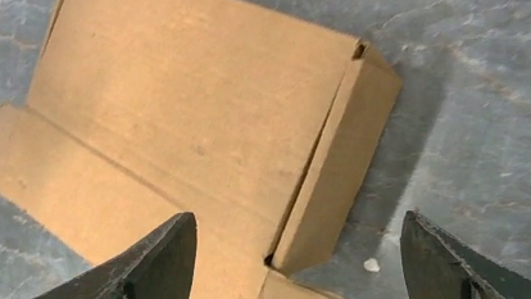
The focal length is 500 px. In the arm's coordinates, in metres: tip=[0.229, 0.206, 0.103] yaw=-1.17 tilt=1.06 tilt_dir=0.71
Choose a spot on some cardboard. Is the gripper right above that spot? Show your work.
Cardboard: at (180, 98)
Going straight down, the gripper lands at: (391, 220)
Offset right in the image ≈ -0.074 m
Offset up in the image ≈ 0.053 m
Image right, in the arm's axes = (cos(yaw), sin(yaw)) = (cos(-1.17), sin(-1.17)) = (0.390, -0.921)
Image up, in the arm's axes = (-sin(yaw), cos(yaw)) = (0.921, 0.390)
Move = offset right × image right + offset up × image up = -0.074 × (0.390, -0.921) + 0.053 × (0.921, 0.390) = (0.020, 0.089) m
Target = tip + move = (0.229, 0.206) + (0.020, 0.089) = (0.249, 0.295) m
Length of the move = √(0.020² + 0.089²) = 0.091 m
Lined up (within 0.02 m)? 0.091 ≥ 0.02, so no
